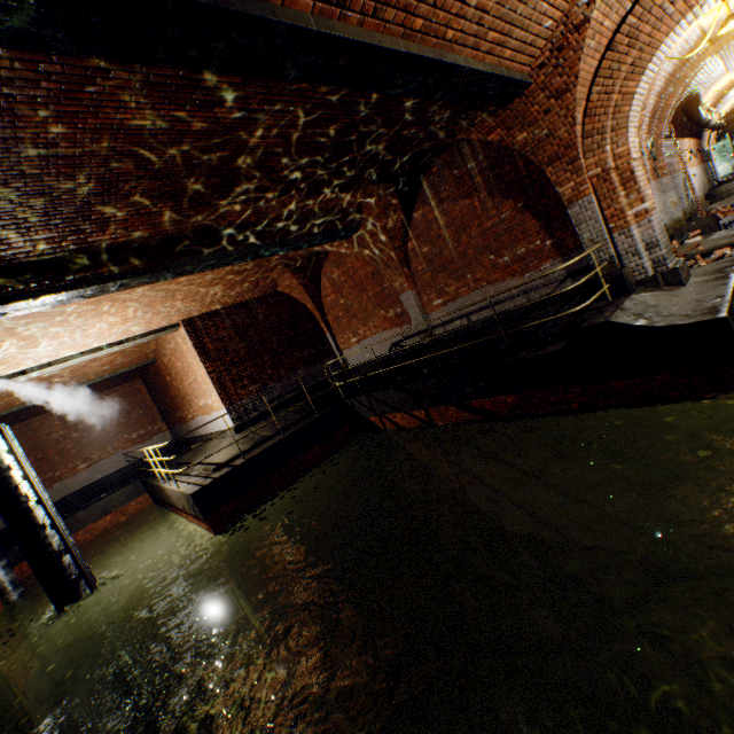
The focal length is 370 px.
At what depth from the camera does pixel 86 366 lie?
506 inches

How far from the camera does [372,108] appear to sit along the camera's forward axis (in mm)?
5281

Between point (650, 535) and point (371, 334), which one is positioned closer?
point (650, 535)

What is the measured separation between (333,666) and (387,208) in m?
11.2

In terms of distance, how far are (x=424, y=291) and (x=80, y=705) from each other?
15.7 meters

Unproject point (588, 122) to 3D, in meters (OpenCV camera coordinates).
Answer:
(4.03, -4.44, 6.66)

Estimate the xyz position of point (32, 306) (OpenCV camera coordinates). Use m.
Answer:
(-5.30, -0.95, 5.82)

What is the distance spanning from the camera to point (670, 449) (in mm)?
5887

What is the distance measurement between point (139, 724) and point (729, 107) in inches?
1493

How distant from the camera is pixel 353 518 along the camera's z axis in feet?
36.7

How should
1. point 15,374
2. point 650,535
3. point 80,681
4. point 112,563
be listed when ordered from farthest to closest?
point 112,563 > point 80,681 > point 15,374 > point 650,535

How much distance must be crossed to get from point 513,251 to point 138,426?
19.0 meters

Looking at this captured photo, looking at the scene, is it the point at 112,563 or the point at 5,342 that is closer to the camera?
the point at 5,342

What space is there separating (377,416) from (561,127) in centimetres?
792

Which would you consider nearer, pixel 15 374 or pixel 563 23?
pixel 563 23

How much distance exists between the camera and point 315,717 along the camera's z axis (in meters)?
7.58

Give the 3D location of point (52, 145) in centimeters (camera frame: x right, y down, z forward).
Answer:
(-318, -224, 371)

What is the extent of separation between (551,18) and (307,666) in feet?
42.7

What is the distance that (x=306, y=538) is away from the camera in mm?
10164

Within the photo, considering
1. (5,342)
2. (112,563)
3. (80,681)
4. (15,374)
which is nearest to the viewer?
(5,342)

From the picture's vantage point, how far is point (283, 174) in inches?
252

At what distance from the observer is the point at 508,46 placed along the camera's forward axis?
17.0 ft

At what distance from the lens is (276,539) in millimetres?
9672
